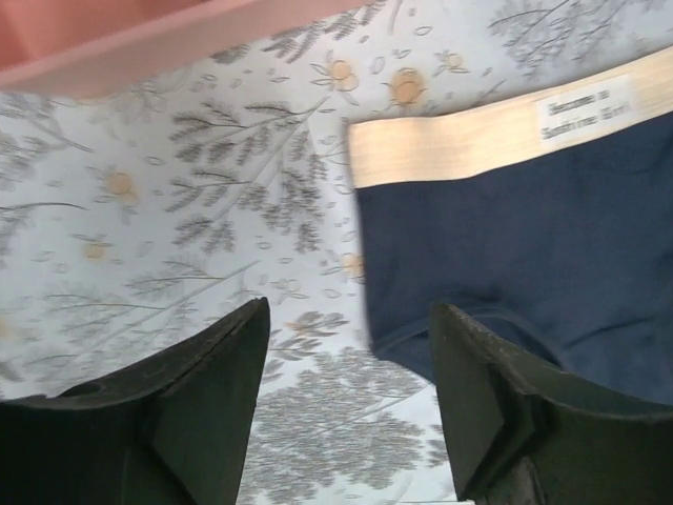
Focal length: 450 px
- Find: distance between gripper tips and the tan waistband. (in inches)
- Approximately 5.2 inches.
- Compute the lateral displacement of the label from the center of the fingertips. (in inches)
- Right by 5.3 inches.
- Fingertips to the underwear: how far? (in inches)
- Approximately 7.5 inches.
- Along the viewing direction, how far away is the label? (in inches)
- Approximately 10.1 inches.
